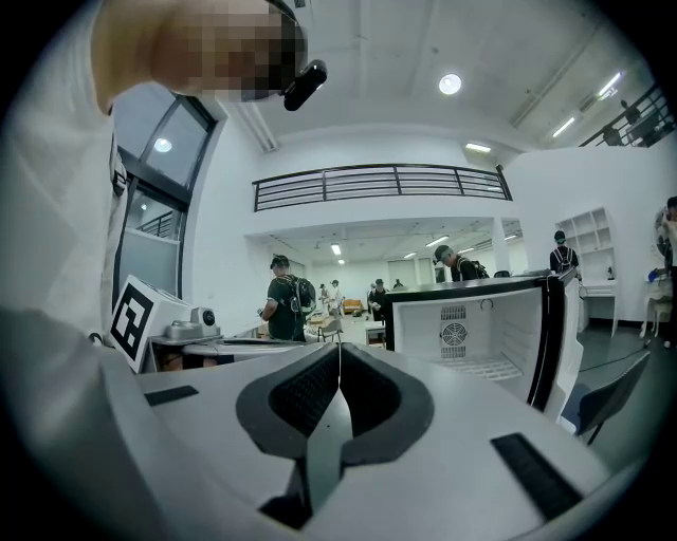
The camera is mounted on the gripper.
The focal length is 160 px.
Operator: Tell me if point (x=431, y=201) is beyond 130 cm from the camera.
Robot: Yes.
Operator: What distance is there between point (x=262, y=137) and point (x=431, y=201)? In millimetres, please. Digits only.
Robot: 3959
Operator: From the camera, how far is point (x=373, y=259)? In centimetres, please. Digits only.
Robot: 514.5
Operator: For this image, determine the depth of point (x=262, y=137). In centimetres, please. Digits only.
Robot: 291.5
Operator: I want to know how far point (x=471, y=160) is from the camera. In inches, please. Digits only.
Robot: 112.2
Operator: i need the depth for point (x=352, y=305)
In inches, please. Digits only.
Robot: 193.9
